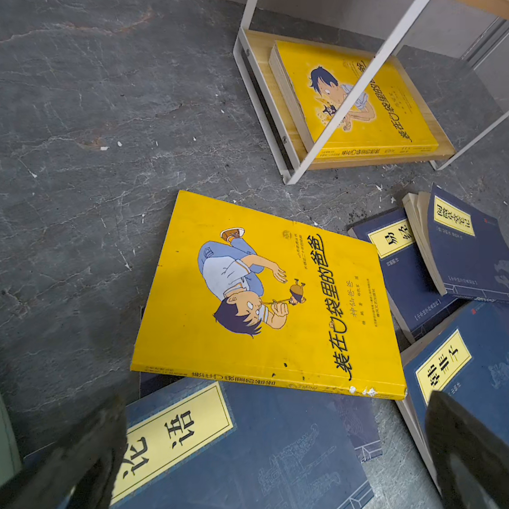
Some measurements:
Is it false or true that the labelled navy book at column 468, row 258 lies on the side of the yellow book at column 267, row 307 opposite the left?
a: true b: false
a
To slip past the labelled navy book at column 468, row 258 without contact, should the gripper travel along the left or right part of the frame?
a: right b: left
b
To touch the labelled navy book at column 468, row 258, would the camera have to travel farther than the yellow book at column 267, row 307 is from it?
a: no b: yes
b
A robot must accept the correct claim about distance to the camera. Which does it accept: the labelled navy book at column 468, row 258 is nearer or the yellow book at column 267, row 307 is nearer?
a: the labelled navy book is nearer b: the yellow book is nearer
b
